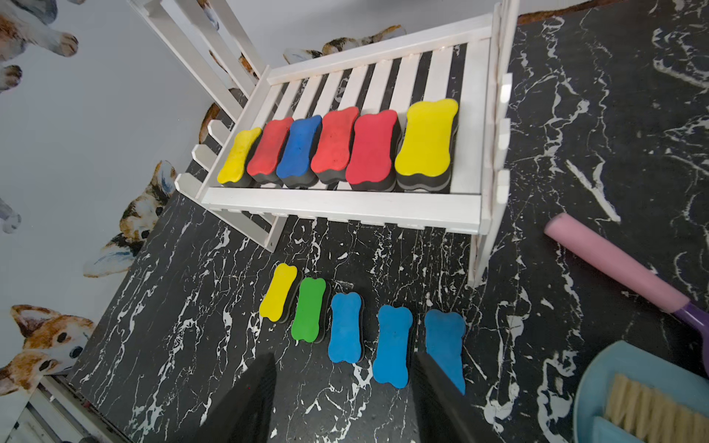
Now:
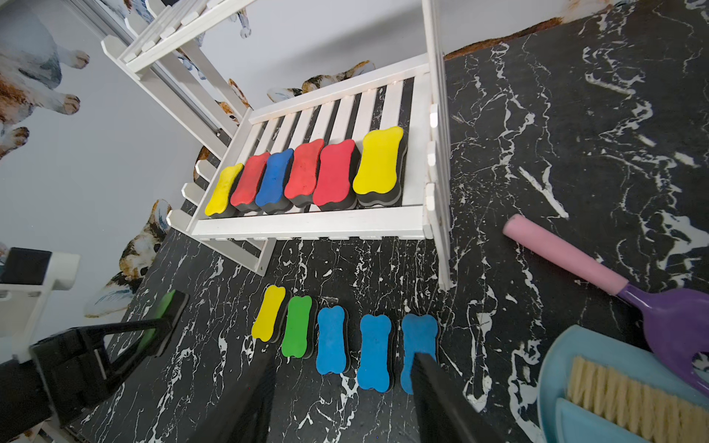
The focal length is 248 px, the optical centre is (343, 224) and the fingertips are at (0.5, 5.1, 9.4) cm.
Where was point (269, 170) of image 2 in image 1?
[293, 138]
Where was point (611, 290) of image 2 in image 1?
[666, 307]
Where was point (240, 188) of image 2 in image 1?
[258, 155]
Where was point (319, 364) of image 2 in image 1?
[331, 351]
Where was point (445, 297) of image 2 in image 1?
[473, 294]
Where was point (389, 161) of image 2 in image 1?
[441, 139]
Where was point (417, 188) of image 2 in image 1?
[471, 174]
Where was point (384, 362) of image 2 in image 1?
[402, 357]
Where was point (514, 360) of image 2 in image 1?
[546, 370]
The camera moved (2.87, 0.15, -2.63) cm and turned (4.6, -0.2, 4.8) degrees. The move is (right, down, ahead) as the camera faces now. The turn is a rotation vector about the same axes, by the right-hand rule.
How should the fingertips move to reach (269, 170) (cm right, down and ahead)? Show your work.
Match in image 1: (293, 138)
Lens distortion: small
Corrected for the turn = (293, 138) rotated by (-4.6, 0.2, -4.8) degrees = (289, 164)
Disparity in x = 289 - 269 = 20 px
Pixels from centre = 289 - 343 = -54 px
Depth = (focal length · move right - pixels from centre · move ahead) / disparity = (248 · 2.87 - (-54) · (-2.63)) / 20 = (711.76 - 142.02) / 20 = 569.74 / 20 = 28.5 cm
Right of the camera ≈ -8.5 cm
Down from the camera ≈ -5.8 cm
Offset = (right, down, depth) - fingertips = (-8.5, -5.8, 28.5) - (0.5, 5.1, 9.4) = (-9.0, -10.9, 19.1) cm
Between the fingers? no
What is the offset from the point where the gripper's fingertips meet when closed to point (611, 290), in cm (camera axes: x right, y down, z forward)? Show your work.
Match in image 1: (666, 307)
Lens distortion: small
Corrected for the turn = (666, 307) rotated by (-4.6, 0.2, -4.8) degrees = (684, 302)
Disparity in x = 684 - 611 = 73 px
Pixels from centre = 684 - 343 = 341 px
Depth = (focal length · move right - pixels from centre · move ahead) / disparity = (248 · 2.87 - 341 · (-2.63)) / 73 = (711.76 - (-896.83)) / 73 = 1608.59 / 73 = 22.0 cm
Right of the camera ≈ 23.8 cm
Down from the camera ≈ 5.4 cm
Offset = (right, down, depth) - fingertips = (23.8, 5.4, 22.0) - (0.5, 5.1, 9.4) = (23.3, 0.3, 12.6) cm
Between the fingers? no
